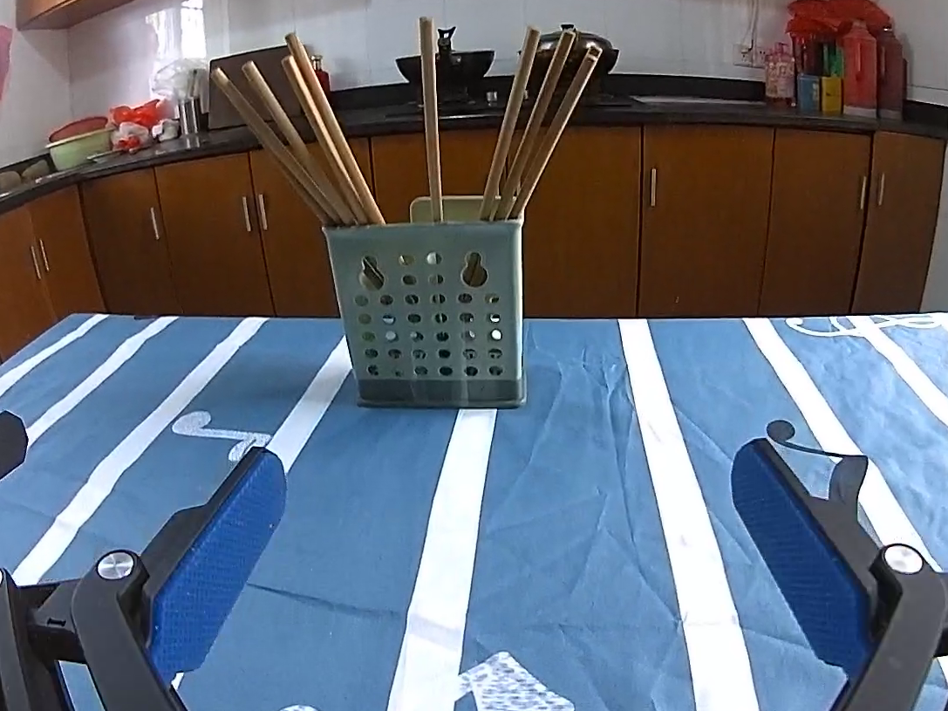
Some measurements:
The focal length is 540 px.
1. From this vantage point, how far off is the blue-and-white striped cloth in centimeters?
22.2cm.
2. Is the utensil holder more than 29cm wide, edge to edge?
No.
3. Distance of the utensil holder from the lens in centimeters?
36.6cm.
